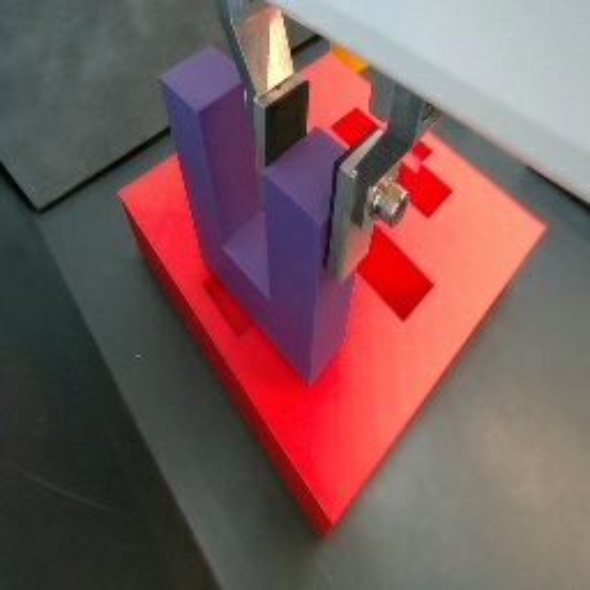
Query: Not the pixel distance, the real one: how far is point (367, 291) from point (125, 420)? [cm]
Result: 17.5 cm
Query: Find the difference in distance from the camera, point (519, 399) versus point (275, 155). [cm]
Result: 12.4 cm
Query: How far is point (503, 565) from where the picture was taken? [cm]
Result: 22.0 cm
